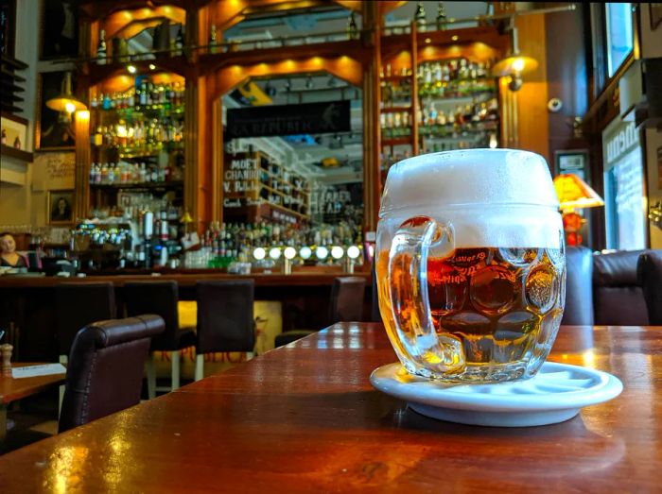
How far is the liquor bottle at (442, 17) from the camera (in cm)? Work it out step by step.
Edge pixels: (441, 1), (441, 30)
True size ≈ 33.0 cm
Size in the image = 30 − 1 = 29 px
Focal length ≈ 530 px
Depth = focal length × true size / size in the image = 530 × 33.0 / 29 = 603.1 cm
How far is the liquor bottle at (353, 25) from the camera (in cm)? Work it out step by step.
Edge pixels: (353, 11), (353, 39)
True size ≈ 33.1 cm
Size in the image = 39 − 11 = 28 px
Depth = focal length × true size / size in the image = 530 × 33.1 / 28 = 626.5 cm
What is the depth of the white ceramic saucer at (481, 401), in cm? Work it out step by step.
Edge pixels: (372, 385), (622, 382)
True size ≈ 18.6 cm
Size in the image = √((622 − 372)² + (385 − 382)²) = 250 px
Depth = focal length × true size / size in the image = 530 × 18.6 / 250 = 39.4 cm
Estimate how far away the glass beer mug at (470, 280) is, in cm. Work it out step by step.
Edge pixels: (471, 148), (471, 383)
True size ≈ 21.1 cm
Size in the image = 383 − 148 = 235 px
Depth = focal length × true size / size in the image = 530 × 21.1 / 235 = 47.6 cm
